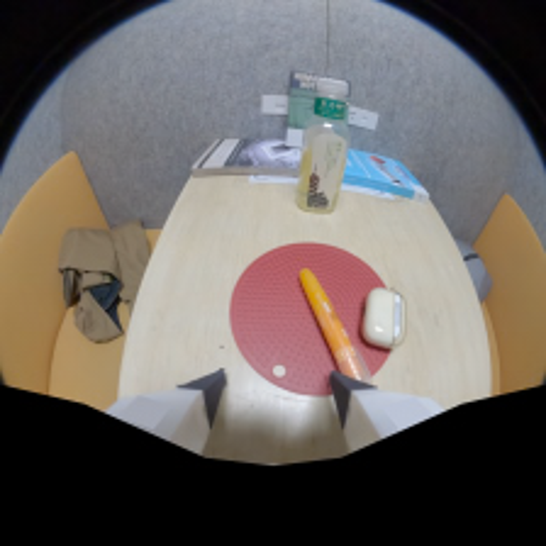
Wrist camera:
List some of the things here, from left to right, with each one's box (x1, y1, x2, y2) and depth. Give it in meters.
- gray book: [193, 139, 302, 176], 0.391 m
- red round mat: [229, 244, 390, 395], 0.192 m
- clear plastic bottle: [295, 78, 349, 214], 0.215 m
- orange marker pen: [300, 268, 370, 380], 0.153 m
- blue book: [344, 149, 429, 200], 0.383 m
- white earbud case: [361, 288, 405, 349], 0.172 m

